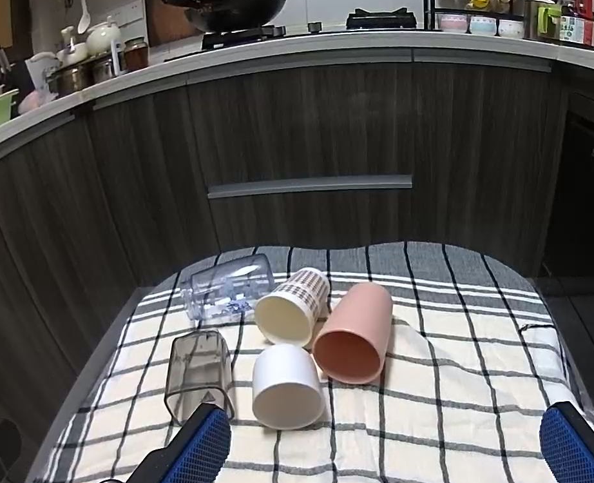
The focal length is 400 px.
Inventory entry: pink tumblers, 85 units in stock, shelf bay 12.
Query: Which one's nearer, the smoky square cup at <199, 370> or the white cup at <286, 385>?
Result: white cup
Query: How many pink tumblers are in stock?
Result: There are 85 units in stock.
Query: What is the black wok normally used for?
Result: Stir-frying food
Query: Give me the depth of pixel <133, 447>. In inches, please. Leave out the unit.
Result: 14.1
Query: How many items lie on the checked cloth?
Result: Five items
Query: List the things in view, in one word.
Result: Kitchenware
